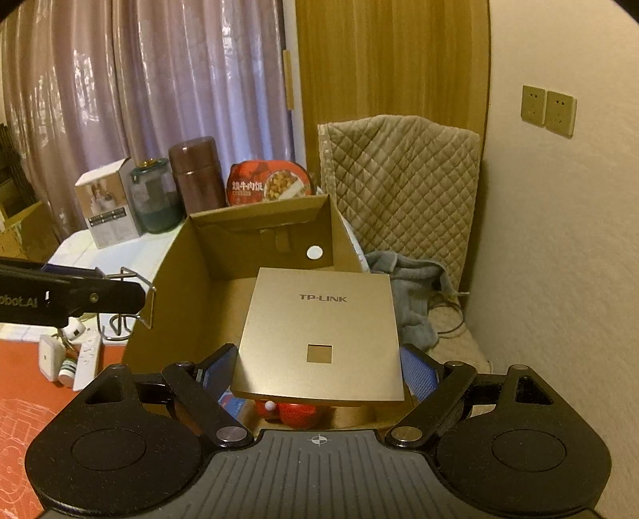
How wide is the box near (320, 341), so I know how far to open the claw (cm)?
~7.8 centimeters
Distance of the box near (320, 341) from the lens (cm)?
~14.5 centimeters
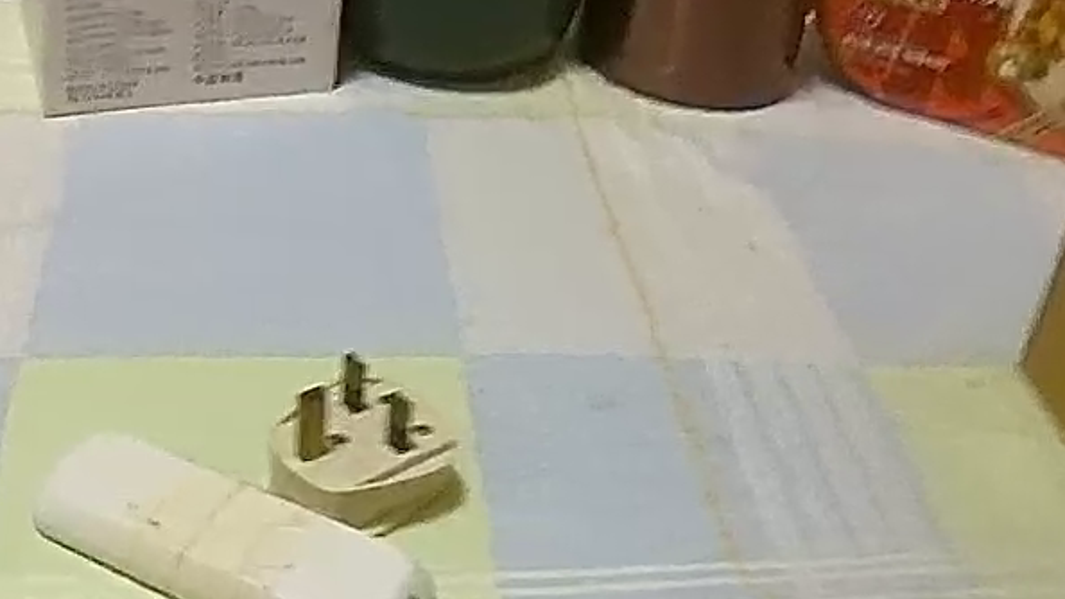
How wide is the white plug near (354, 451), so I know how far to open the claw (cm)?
~5.1 centimeters
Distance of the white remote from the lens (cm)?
~35.6 centimeters
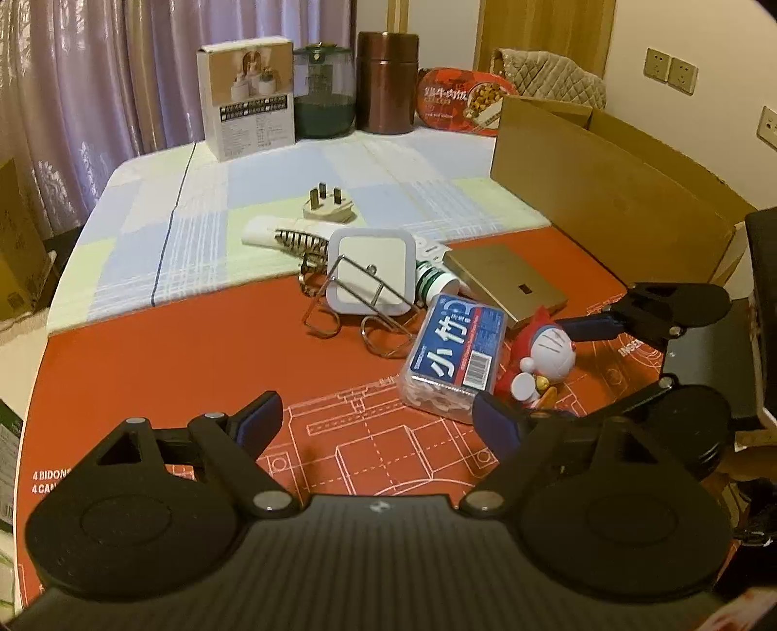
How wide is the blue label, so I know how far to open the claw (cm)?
~5.1 centimeters
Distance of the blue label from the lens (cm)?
~22.4 centimeters
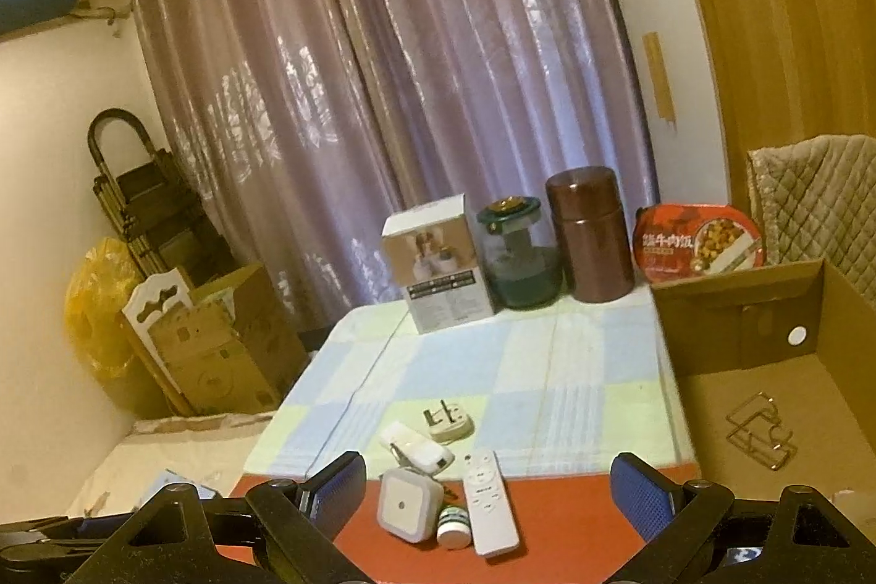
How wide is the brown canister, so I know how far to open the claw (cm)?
~10.7 centimeters
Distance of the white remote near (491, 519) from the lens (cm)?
~41.8 centimeters
